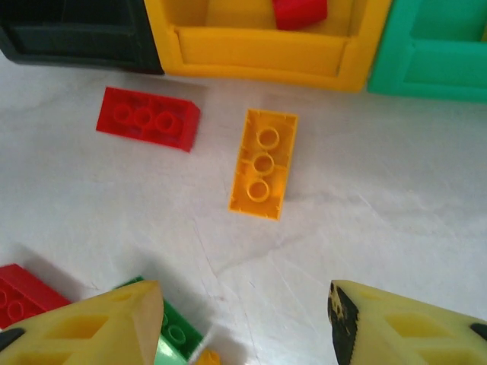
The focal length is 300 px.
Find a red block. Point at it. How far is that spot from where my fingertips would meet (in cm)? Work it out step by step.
Where the fingertips would meet: pixel (244, 296), depth ≈ 9.3 cm
Red block: pixel (164, 121), depth ≈ 19.7 cm
Forward = object depth - fingertip depth = 19.7 - 9.3 = 10.4 cm
Right of the fingertips ≈ -5.1 cm
Down from the fingertips ≈ -7.6 cm
Straight-line distance = √(forward² + right² + down²) = √(10.4² + (-5.1)² + (-7.6)²) = 13.9 cm
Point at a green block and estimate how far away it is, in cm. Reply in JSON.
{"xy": [179, 338], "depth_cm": 19.5}
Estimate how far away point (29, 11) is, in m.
0.211
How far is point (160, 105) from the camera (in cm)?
19.7
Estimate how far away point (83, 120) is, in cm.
23.1
